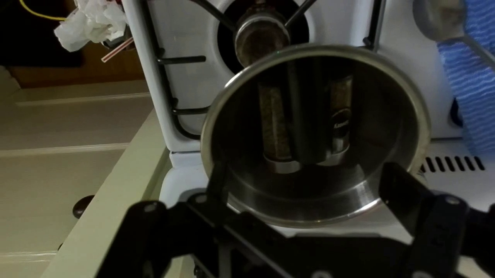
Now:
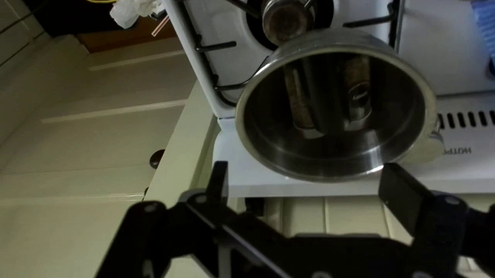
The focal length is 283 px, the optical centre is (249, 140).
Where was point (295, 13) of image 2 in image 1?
[271, 37]
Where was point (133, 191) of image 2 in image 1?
[42, 249]
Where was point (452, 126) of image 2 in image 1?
[423, 170]
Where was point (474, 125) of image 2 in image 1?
[443, 170]
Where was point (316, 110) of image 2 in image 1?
[298, 134]
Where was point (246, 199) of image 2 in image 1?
hidden
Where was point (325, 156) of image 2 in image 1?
[299, 196]
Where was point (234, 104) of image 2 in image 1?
[193, 135]
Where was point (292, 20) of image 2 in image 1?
[268, 44]
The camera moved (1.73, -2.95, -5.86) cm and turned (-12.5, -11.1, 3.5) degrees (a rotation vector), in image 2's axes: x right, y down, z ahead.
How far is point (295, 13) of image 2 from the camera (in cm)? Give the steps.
Same point in image 1: (271, 37)
Lens distortion: small
With the camera's turn undone = (271, 37) rotated by (12.5, 11.1, -3.5) degrees = (324, -49)
Shift in y = -49 - 13 = -62 px
Pixels from centre = -49 - 140 = -189 px
Depth = (focal length * move down - pixels from centre * move ahead) / shift = (283 * (-2.95) - (-189) * (-5.86)) / (-62) = (-834.85 - 1107.54) / (-62) = -1942.39 / (-62) = 31.3 cm
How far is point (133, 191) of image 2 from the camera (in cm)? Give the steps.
Same point in image 1: (42, 249)
Lens distortion: small
With the camera's turn undone = (42, 249) rotated by (12.5, 11.1, -3.5) degrees = (129, 184)
Shift in y = 184 - 191 = -7 px, too small to triangulate
Depth: about 70.6 cm
